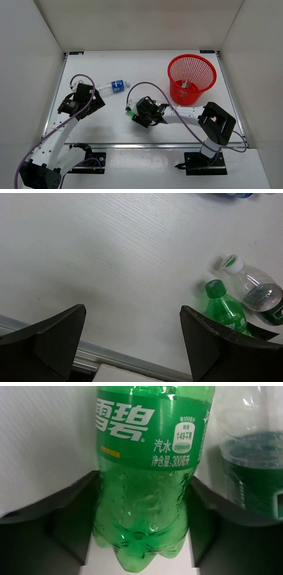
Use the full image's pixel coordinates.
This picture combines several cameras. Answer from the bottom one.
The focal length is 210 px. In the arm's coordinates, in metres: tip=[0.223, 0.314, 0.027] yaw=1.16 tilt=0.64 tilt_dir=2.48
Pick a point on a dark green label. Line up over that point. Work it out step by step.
Dark green label: pixel (268, 479)
Where the gripper would land: (141, 479)
Gap right in the image ≈ 0.064 m
Gap up in the image ≈ 0.013 m
Image right, in the arm's axes = (cos(yaw), sin(yaw)) = (cos(1.16), sin(1.16)) = (0.399, 0.917)
Image up, in the arm's axes = (-sin(yaw), cos(yaw)) = (-0.917, 0.399)
Move = gap right * image right + gap up * image up = 0.064 * (0.399, 0.917) + 0.013 * (-0.917, 0.399) = (0.014, 0.064) m
Target = tip + move = (0.223, 0.314) + (0.014, 0.064) = (0.237, 0.378) m
Distance to move = sqrt(0.014^2 + 0.064^2) = 0.066 m
Lined up to begin with (within 0.02 m)? 0.066 >= 0.02, so no
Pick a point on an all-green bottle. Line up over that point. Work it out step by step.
All-green bottle: pixel (149, 458)
Where the gripper would land: (141, 479)
Gap right in the image ≈ -0.003 m
Gap up in the image ≈ 0.028 m
Image right, in the arm's axes = (cos(yaw), sin(yaw)) = (cos(1.16), sin(1.16)) = (0.399, 0.917)
Image up, in the arm's axes = (-sin(yaw), cos(yaw)) = (-0.917, 0.399)
Move = gap right * image right + gap up * image up = -0.003 * (0.399, 0.917) + 0.028 * (-0.917, 0.399) = (-0.027, 0.008) m
Target = tip + move = (0.223, 0.314) + (-0.027, 0.008) = (0.196, 0.322) m
Distance to move = sqrt((-0.027)^2 + 0.008^2) = 0.028 m
Lined up to begin with (within 0.02 m)? 0.028 >= 0.02, so no
